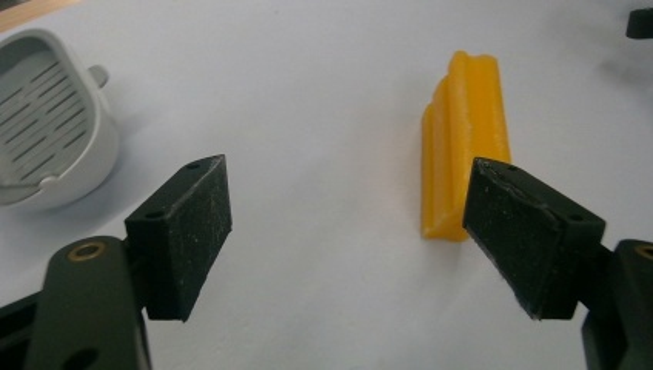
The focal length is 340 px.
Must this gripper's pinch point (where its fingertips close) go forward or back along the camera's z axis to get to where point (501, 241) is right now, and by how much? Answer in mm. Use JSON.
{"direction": "back", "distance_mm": 19}

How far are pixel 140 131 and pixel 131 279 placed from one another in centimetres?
22.5

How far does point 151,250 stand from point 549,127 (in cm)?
31.2

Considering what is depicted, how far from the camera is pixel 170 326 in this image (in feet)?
0.64

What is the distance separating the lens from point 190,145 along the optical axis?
0.25 m

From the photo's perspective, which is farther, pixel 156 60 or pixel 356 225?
pixel 156 60

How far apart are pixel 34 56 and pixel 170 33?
0.11 meters

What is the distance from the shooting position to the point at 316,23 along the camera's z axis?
1.042 feet

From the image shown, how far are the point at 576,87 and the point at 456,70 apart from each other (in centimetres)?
16.9

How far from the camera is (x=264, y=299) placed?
8.07 inches

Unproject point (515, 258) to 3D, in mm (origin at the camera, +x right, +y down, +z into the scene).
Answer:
(47, 18, 83)

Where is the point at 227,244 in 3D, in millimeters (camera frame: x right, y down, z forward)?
(-65, 39, 219)

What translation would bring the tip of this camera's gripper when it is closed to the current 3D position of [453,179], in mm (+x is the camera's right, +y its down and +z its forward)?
(66, 1, 79)

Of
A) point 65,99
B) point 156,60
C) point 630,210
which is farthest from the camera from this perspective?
point 156,60

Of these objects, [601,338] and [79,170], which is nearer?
[601,338]

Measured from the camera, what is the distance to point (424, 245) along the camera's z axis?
22.7 cm

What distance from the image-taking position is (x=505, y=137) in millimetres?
191

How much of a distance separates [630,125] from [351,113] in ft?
0.79

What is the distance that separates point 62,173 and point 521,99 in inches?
13.52

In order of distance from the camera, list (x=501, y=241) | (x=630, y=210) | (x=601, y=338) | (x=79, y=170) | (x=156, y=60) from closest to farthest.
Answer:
(x=601, y=338) → (x=501, y=241) → (x=79, y=170) → (x=630, y=210) → (x=156, y=60)

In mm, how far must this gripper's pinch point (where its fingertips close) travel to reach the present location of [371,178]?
143

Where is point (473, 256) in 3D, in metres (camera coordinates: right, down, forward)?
(0.099, 0.048, 0.225)

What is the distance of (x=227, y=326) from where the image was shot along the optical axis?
19.7 centimetres

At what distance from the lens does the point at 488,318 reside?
208 mm

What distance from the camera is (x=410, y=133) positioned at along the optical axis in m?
0.27

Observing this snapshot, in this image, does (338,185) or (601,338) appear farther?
(338,185)

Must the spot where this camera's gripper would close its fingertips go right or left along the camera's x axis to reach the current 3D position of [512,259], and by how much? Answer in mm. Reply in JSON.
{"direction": "right", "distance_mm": 42}
